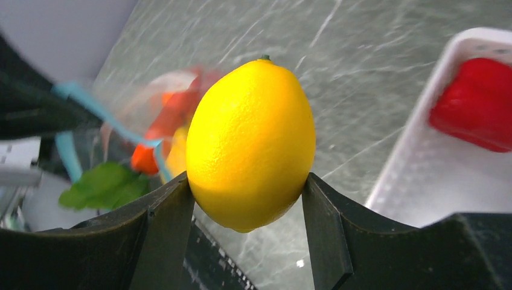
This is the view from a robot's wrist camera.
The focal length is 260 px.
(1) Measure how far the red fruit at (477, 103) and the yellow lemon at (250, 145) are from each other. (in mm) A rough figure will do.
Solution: 236 millimetres
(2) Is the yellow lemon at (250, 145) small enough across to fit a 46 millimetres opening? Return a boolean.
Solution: false
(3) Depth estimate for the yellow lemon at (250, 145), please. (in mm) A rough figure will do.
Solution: 108 millimetres
